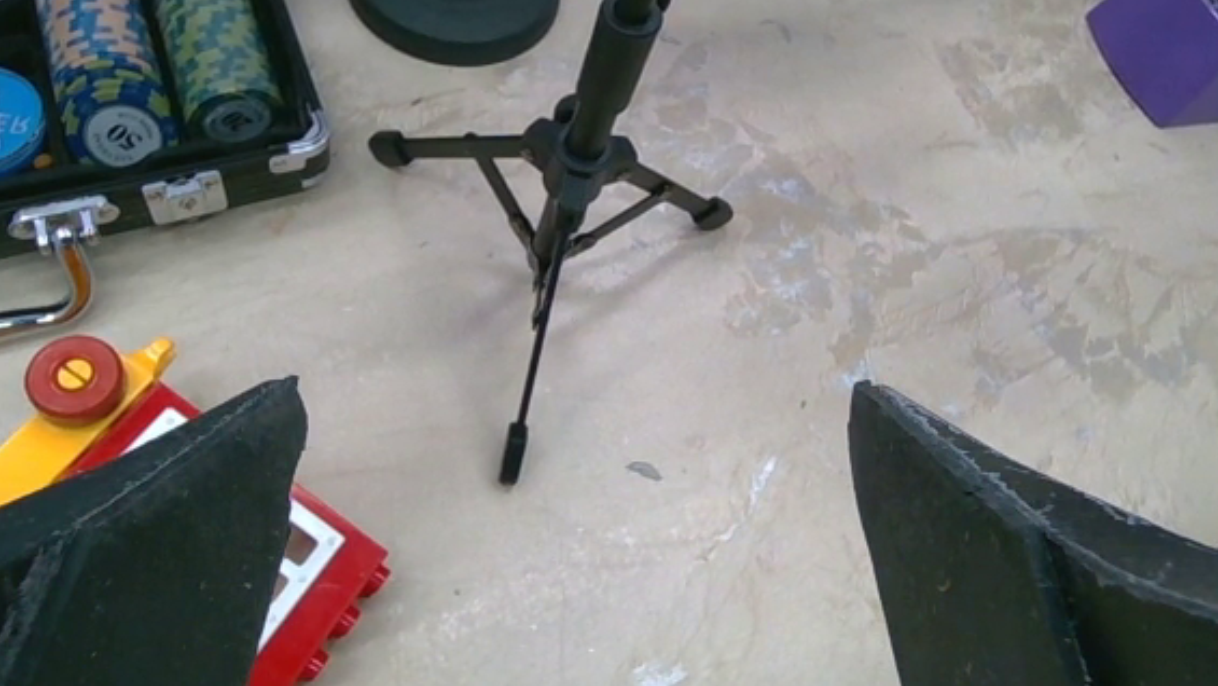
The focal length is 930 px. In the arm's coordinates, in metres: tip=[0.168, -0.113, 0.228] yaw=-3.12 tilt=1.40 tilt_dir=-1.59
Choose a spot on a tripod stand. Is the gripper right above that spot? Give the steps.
Tripod stand: pixel (570, 145)
Where the gripper would land: (465, 630)
Gap right in the picture ≈ 0.015 m
Gap up in the picture ≈ 0.142 m
Picture right, in the arm's axes = (cos(yaw), sin(yaw)) = (cos(-3.12), sin(-3.12)) = (-1.000, -0.022)
Picture up, in the arm's axes = (-sin(yaw), cos(yaw)) = (0.022, -1.000)
Move = gap right × picture right + gap up × picture up = 0.015 × (-1.000, -0.022) + 0.142 × (0.022, -1.000) = (-0.012, -0.142) m
Target = tip + move = (0.168, -0.113) + (-0.012, -0.142) = (0.156, -0.255) m
Length of the move = √((-0.012)² + (-0.142)²) = 0.143 m
Lined up (within 0.02 m)? 0.143 ≥ 0.02, so no
